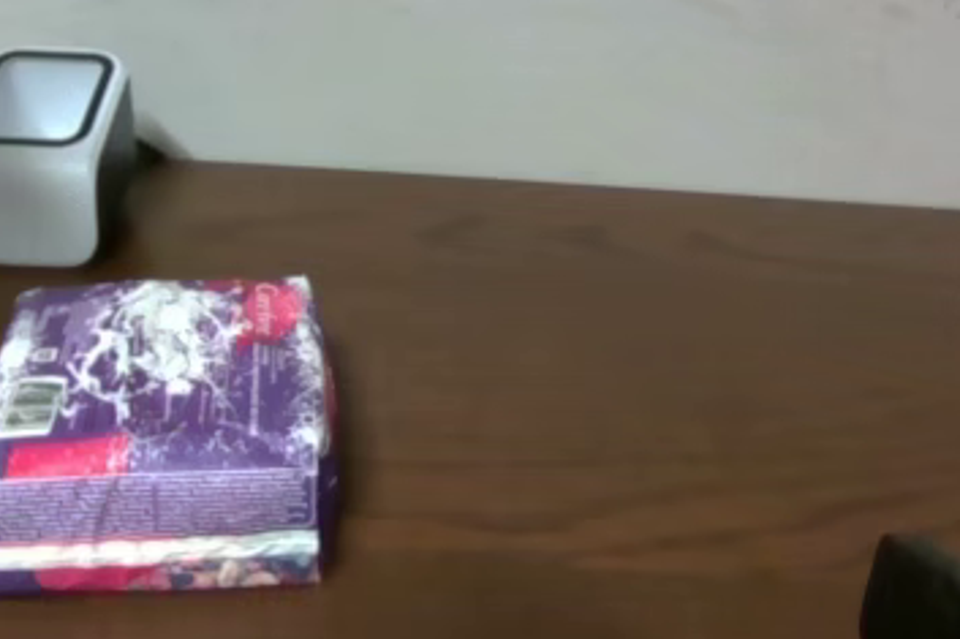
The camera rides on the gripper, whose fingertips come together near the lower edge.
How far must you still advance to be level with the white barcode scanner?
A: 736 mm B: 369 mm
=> B
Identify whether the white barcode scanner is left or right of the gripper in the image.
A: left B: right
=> A
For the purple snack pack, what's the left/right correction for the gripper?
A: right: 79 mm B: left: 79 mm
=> B
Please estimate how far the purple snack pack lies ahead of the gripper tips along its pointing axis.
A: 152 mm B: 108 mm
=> A
